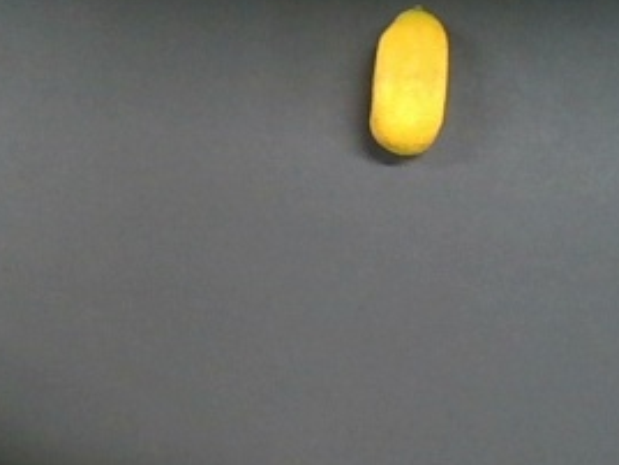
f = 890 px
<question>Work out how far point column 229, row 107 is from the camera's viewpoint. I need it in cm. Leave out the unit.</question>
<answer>59.2</answer>
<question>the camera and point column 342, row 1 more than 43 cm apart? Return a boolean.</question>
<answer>true</answer>
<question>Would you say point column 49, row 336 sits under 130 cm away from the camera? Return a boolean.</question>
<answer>true</answer>
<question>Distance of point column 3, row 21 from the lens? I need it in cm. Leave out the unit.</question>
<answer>58.7</answer>
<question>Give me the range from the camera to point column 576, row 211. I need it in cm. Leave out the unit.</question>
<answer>59.9</answer>
